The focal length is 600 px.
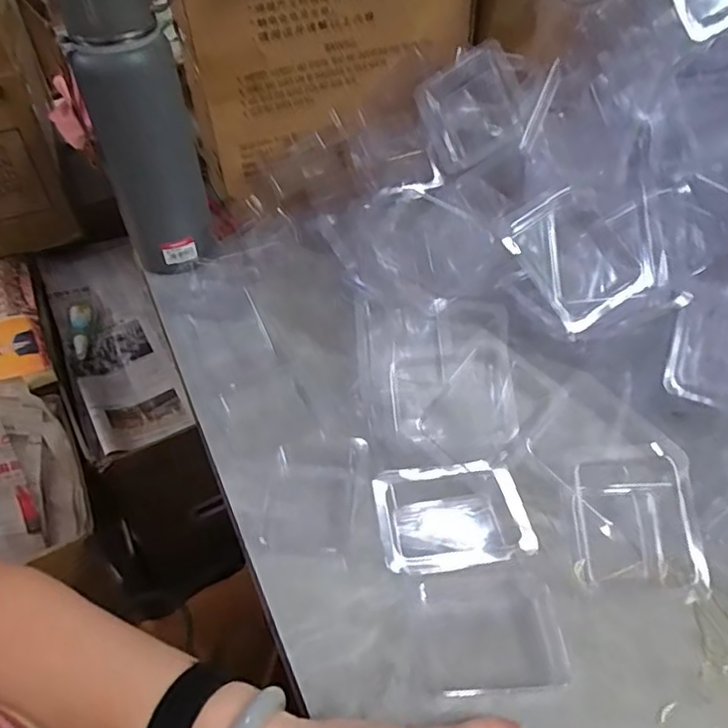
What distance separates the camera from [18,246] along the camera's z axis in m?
1.115

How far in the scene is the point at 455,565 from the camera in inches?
15.17

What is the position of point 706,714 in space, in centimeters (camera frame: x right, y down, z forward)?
(18.2, 18.7, 33.9)

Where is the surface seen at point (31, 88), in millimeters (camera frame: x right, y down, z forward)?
(-572, -474, 977)

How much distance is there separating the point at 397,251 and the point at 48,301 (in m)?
0.898

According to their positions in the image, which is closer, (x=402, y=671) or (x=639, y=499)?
(x=402, y=671)

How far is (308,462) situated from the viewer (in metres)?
0.452

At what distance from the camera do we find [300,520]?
0.422 meters

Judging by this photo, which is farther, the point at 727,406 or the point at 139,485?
the point at 139,485

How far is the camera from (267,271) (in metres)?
0.573

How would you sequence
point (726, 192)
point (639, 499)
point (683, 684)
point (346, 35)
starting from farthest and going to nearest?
point (346, 35) > point (726, 192) > point (639, 499) > point (683, 684)

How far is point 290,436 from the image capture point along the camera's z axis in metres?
0.469

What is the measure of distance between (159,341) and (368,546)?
78.7cm

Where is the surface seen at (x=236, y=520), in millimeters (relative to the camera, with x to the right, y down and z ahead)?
(-92, 111, 426)

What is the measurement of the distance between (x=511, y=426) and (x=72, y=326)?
89.2 centimetres

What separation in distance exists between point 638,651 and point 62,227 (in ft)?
3.818

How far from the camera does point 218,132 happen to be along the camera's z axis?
0.597m

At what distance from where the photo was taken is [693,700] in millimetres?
343

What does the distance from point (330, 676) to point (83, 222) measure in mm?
1145

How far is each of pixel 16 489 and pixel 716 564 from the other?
1018mm

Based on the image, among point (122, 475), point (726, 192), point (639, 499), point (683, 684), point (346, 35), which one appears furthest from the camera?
point (122, 475)

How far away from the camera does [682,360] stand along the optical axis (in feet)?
1.442

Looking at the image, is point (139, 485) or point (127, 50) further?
point (139, 485)
